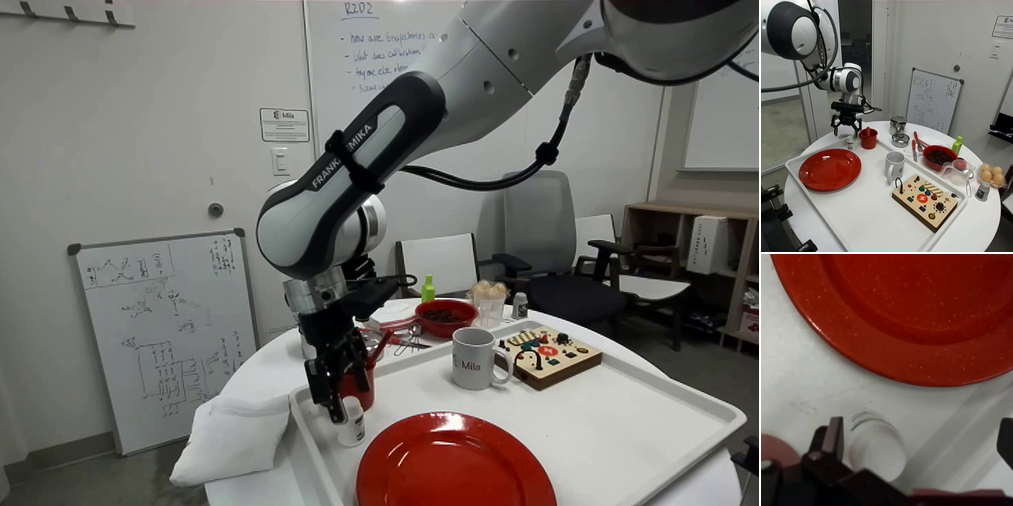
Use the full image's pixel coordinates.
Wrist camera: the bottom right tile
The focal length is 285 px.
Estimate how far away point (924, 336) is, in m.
0.230
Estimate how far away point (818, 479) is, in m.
0.104
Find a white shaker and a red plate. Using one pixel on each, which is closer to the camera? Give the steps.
White shaker: pixel (878, 450), depth ≈ 17.2 cm
Red plate: pixel (928, 312), depth ≈ 23.6 cm
Compare the depths: 17.2 < 23.6
Closer to the camera: white shaker
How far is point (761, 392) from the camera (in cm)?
23.1
